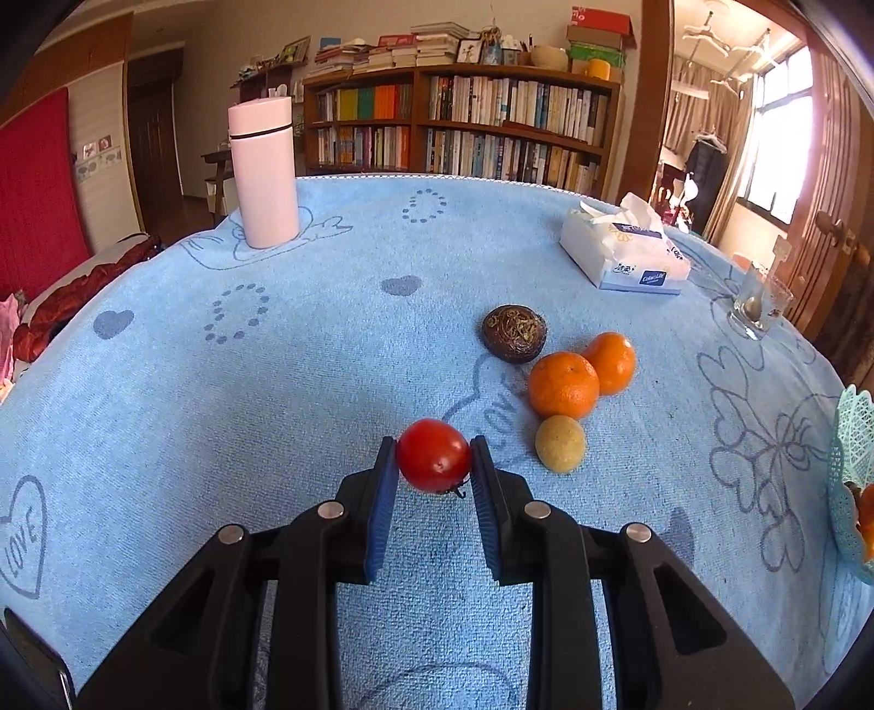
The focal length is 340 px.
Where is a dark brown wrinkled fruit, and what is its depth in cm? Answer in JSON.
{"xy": [514, 331], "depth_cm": 19.6}
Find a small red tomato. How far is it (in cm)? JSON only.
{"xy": [432, 449], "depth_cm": 10.7}
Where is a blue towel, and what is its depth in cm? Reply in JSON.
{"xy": [225, 380], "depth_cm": 16.9}
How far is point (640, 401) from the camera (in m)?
0.187
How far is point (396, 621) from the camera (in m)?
0.100
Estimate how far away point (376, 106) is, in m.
1.298
